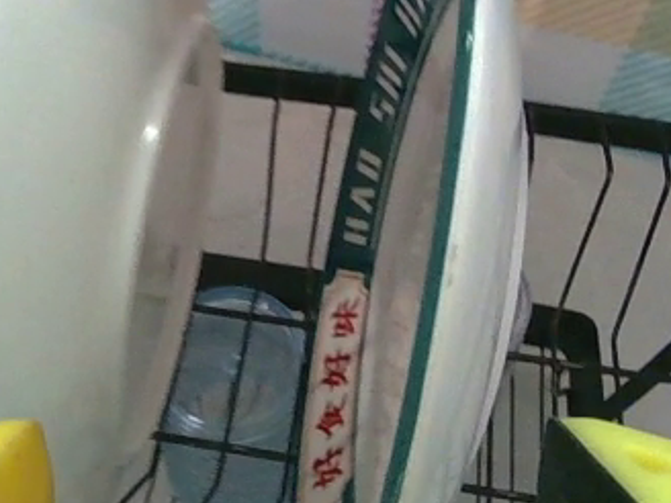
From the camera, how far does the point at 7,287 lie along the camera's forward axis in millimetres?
123

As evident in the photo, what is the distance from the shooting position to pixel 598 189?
580 mm

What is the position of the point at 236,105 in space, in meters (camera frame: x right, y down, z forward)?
(-0.075, -0.110, 0.596)

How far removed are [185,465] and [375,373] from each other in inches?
7.46

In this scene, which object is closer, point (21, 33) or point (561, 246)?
point (21, 33)

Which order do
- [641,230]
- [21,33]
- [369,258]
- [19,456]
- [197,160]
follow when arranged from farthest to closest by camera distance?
[641,230]
[369,258]
[197,160]
[21,33]
[19,456]

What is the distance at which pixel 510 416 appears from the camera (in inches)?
19.37

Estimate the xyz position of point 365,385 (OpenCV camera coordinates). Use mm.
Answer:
(9, 42, 261)

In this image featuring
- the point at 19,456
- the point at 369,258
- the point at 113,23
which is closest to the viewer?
the point at 19,456

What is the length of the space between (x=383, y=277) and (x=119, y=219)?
0.435ft

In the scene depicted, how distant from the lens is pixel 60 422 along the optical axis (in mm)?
145

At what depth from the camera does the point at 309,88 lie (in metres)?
0.30

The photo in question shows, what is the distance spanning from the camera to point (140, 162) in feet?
0.50

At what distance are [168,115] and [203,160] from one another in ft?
0.26

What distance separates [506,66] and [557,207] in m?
0.48

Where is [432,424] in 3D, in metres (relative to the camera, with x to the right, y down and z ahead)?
(0.011, 0.020, 0.096)

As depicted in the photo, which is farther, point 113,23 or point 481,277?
point 113,23

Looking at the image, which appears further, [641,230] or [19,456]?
[641,230]

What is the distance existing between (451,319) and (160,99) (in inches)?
3.53

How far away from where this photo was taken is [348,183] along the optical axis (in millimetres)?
291

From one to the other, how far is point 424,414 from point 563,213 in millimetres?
496

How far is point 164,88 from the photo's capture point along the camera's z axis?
6.31 inches

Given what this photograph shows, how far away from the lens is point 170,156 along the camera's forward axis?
0.19 m
